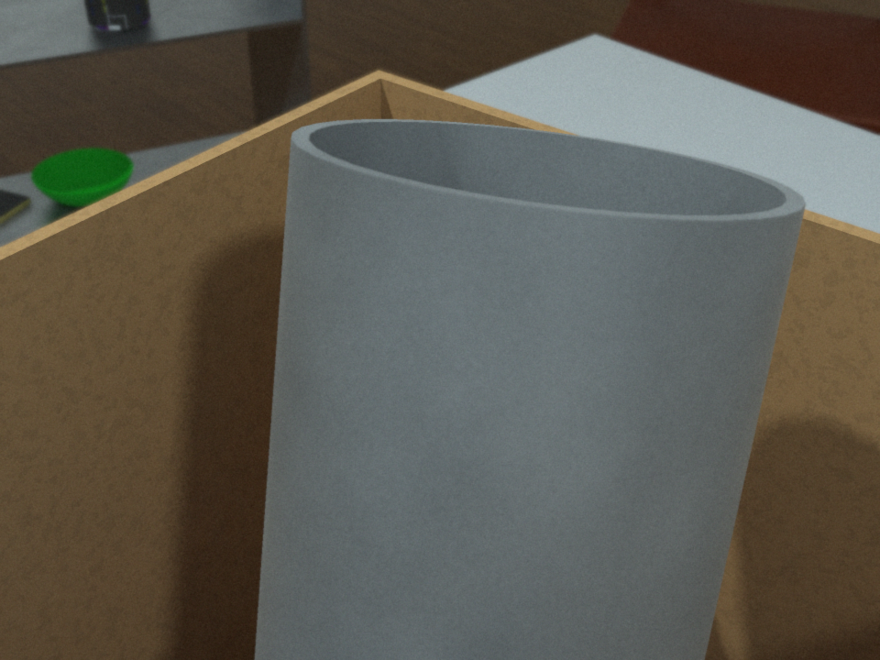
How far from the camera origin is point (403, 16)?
9.788ft

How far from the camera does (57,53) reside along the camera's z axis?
51.12 inches

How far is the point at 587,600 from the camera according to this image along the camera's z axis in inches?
6.46

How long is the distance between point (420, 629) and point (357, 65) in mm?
2636

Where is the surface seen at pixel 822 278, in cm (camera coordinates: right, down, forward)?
(9.2, -1.2, 25.4)

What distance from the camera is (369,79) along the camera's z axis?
31.2cm

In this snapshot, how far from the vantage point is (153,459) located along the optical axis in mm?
294

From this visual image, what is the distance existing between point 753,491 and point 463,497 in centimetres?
16.5

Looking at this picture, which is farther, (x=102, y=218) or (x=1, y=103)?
(x=1, y=103)

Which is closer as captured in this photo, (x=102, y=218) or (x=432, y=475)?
(x=432, y=475)

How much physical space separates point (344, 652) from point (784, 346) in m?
0.149

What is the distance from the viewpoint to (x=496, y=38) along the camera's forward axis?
112.61 inches

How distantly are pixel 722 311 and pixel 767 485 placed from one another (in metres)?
0.154

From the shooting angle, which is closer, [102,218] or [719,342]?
[719,342]

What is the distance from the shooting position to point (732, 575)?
1.046ft

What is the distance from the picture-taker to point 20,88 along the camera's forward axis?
2543 millimetres

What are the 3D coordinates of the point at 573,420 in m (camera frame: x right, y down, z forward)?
(0.019, 0.013, 0.153)

